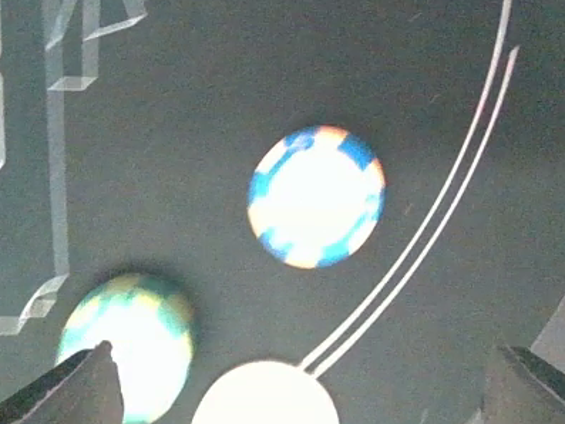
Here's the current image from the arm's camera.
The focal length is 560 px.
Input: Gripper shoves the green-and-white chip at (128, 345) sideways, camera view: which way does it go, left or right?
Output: left
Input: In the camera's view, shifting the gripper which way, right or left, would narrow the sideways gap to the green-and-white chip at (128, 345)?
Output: left
